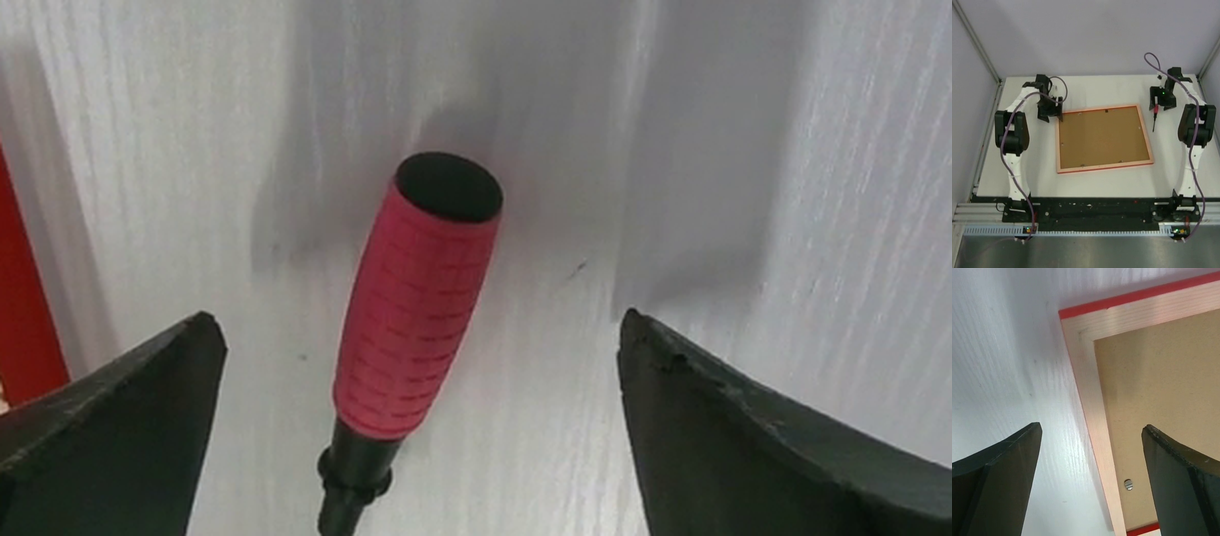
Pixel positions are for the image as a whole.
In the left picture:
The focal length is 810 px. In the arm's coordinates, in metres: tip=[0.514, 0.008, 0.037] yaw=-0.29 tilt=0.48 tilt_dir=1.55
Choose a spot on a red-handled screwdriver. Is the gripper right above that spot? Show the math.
Red-handled screwdriver: pixel (424, 258)
Spot straight below the gripper: (419, 332)
Error right in the image: about 0.002 m
Error up in the image: about 0.019 m
Image right, in the arm's axes = (cos(yaw), sin(yaw)) = (cos(-0.29), sin(-0.29)) = (0.958, -0.286)
Image up, in the arm's axes = (-sin(yaw), cos(yaw)) = (0.286, 0.958)
Move = error right * image right + error up * image up = 0.002 * (0.958, -0.286) + 0.019 * (0.286, 0.958) = (0.007, 0.018) m
New position = tip + move = (0.514, 0.008) + (0.007, 0.018) = (0.521, 0.026) m
Distance to move = sqrt(0.007^2 + 0.018^2) = 0.019 m
Lined up (within 0.02 m)? 0.019 < 0.02, so yes
